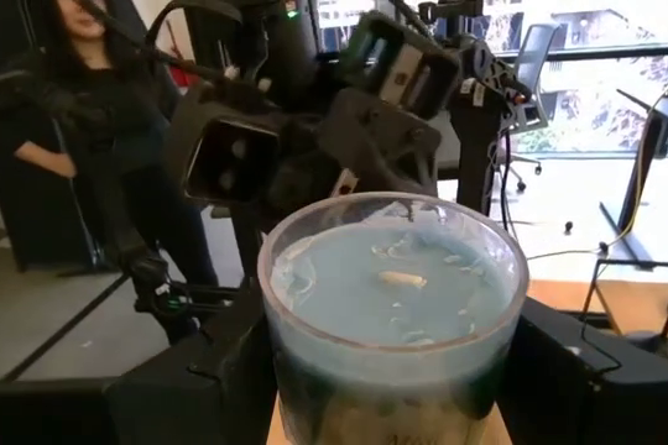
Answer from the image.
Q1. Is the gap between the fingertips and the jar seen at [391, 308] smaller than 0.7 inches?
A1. No.

